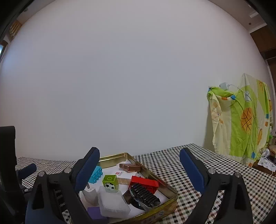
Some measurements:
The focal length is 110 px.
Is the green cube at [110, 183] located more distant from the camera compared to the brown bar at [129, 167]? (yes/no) No
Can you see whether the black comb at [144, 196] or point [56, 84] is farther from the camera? Point [56, 84]
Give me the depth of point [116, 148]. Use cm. About 43.4 cm
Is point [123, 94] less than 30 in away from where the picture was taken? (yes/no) Yes
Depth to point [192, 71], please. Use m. About 0.464 m
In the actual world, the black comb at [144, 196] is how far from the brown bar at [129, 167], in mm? About 138 mm
